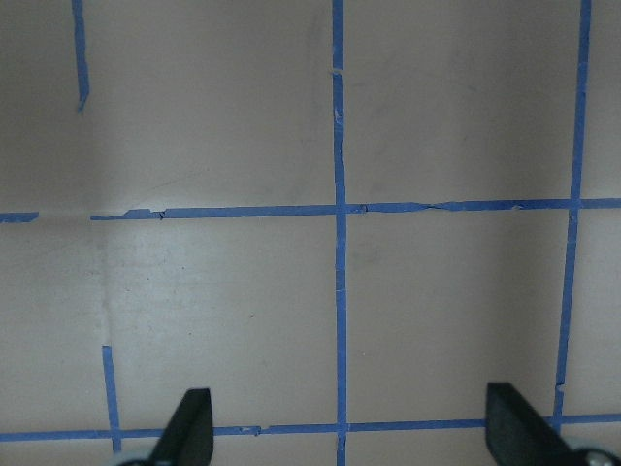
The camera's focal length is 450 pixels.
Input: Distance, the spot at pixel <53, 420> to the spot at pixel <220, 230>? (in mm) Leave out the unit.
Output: 276
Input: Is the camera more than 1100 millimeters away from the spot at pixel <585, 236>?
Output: No.
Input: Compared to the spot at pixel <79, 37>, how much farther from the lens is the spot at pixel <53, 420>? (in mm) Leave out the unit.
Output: 64
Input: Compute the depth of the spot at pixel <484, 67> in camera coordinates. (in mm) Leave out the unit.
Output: 427
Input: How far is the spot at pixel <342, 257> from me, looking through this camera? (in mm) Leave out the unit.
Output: 457
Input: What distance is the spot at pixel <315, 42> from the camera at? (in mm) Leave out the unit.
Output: 420
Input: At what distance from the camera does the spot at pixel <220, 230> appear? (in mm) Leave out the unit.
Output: 449
